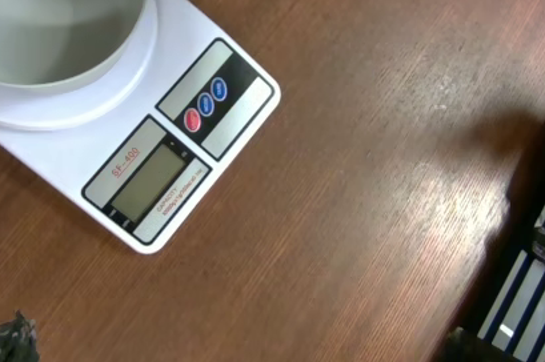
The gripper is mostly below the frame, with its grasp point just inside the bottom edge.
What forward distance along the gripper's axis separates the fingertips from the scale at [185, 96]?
0.221 metres
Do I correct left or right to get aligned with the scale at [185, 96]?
left
